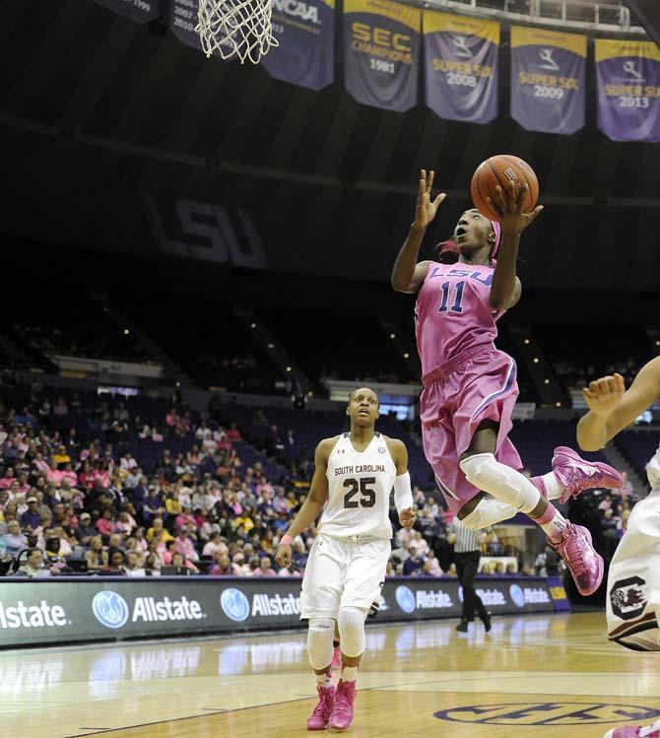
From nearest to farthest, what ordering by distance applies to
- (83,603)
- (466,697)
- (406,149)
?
(466,697), (83,603), (406,149)

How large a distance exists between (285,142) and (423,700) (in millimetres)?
21821

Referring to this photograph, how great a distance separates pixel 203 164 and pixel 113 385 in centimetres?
742

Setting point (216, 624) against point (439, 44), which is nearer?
point (216, 624)

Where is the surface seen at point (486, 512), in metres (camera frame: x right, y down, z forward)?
(0.85, 0.78, 5.73)

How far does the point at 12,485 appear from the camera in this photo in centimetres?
1628

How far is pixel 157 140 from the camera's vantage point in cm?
2634

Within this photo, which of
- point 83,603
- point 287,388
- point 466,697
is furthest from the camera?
point 287,388

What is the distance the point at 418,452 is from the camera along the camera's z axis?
31.7 metres

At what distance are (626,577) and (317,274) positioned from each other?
27294mm

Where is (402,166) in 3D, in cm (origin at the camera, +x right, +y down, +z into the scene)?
(205, -574, 2967)

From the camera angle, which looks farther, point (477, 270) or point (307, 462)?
point (307, 462)

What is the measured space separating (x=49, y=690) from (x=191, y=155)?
20.5 metres

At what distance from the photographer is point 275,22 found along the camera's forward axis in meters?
21.5

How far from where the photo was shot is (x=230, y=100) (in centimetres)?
2630

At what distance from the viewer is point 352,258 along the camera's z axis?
102ft

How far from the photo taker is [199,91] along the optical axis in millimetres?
25484

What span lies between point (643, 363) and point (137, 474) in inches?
914

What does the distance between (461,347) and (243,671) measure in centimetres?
567

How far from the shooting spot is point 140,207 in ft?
90.9

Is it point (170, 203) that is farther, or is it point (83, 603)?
point (170, 203)

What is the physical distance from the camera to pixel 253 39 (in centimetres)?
2186

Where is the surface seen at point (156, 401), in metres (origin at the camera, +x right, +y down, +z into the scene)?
(-4.47, 0.83, 26.95)
